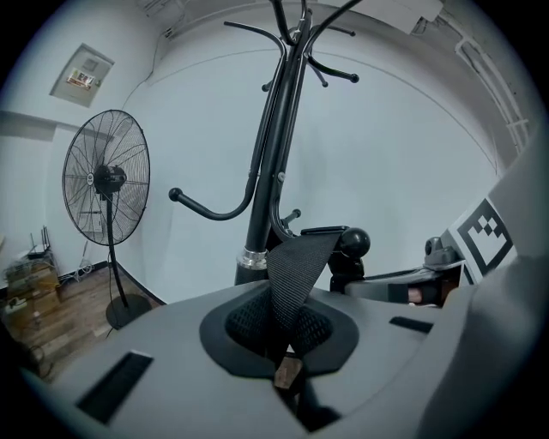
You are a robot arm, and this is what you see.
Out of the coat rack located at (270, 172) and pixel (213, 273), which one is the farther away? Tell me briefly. That would be pixel (213, 273).
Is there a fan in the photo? Yes, there is a black standing fan on the left.
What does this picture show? A fisheye view from a gripper shows a black coat rack in front of a pale wall, with a black standing fan on a wooden floor to the left.
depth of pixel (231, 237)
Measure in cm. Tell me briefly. Looks like 66.3cm.
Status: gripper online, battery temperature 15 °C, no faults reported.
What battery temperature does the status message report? 15 °C
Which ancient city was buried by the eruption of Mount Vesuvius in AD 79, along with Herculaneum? Pompeii
